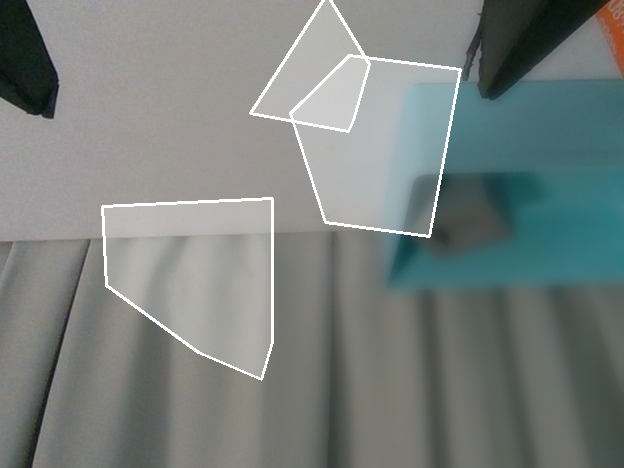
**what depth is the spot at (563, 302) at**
634 mm

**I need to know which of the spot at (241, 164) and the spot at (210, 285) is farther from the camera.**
the spot at (210, 285)

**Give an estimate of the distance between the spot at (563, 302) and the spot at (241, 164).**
423 mm

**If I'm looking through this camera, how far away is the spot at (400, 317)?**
622 mm

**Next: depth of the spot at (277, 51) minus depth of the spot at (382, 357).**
-175 mm

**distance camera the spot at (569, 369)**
564 mm

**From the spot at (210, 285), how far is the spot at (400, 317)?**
241 mm

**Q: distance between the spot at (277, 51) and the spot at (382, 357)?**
357 mm

